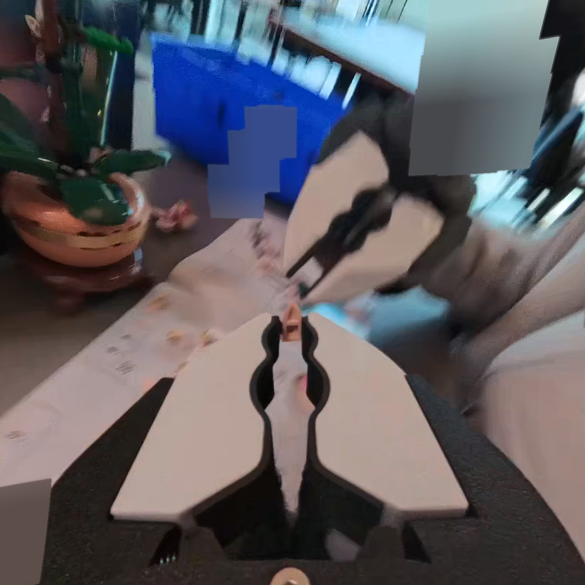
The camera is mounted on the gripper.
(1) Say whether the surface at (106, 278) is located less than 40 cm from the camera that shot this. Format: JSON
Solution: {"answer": true}
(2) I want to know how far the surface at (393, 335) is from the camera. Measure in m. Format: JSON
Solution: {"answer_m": 0.350}
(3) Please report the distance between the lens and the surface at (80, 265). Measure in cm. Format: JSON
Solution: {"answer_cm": 23.5}
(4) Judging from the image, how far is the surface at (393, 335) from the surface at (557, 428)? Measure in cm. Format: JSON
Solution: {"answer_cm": 16.5}
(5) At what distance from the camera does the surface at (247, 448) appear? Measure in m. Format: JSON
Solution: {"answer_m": 0.071}
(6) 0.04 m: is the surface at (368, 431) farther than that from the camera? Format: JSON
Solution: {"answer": true}
